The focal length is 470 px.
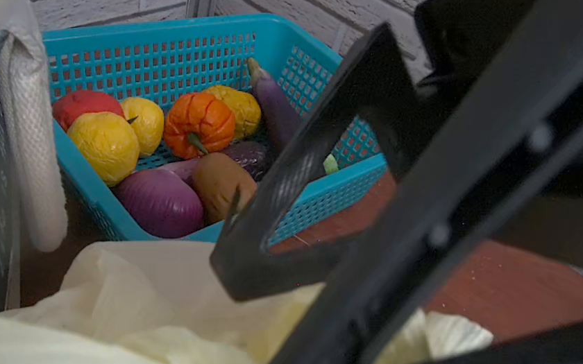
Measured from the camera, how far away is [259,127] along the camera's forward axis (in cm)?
57.0

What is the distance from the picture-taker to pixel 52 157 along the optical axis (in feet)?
0.690

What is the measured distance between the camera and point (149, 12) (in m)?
0.737

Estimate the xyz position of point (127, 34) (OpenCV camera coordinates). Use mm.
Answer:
(-166, -136, 482)

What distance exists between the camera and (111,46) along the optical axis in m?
0.476

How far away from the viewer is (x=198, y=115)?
490 mm

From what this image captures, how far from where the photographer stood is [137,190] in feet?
1.294

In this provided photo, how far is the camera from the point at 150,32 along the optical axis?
1.641 feet

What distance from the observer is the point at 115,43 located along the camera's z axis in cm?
47.7

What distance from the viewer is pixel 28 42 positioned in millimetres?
177

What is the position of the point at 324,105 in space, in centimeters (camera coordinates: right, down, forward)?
(1.0, -2.2, 15.7)

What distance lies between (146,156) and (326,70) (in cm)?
24.2

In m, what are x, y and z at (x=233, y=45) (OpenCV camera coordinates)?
(-0.071, -0.151, 0.584)
